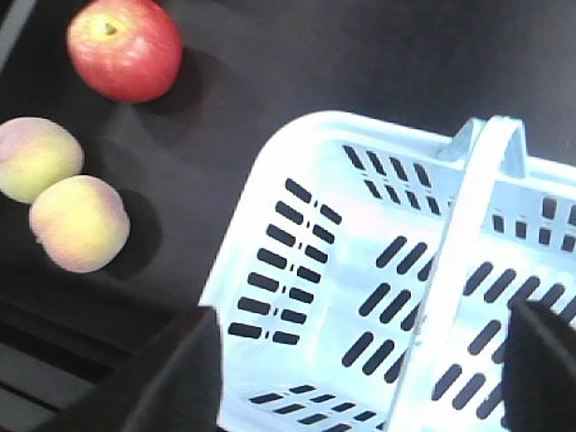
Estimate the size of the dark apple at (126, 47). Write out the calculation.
Physical size: about 9.3 cm
Edges: (89, 85), (164, 10)
Apparent size = sqrt((164 - 89)^2 + (85 - 10)^2) = 106 px
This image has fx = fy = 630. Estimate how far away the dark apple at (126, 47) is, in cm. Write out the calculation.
Distance = focal length * physical size / apparent size = 630 * 9.3 / 106 = 55.3 cm
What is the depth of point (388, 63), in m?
0.562
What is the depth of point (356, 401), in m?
0.473
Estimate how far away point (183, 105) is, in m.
0.605
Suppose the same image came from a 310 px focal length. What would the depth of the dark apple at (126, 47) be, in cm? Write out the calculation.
Distance = focal length * physical size / apparent size = 310 * 9.3 / 106 = 27.2 cm
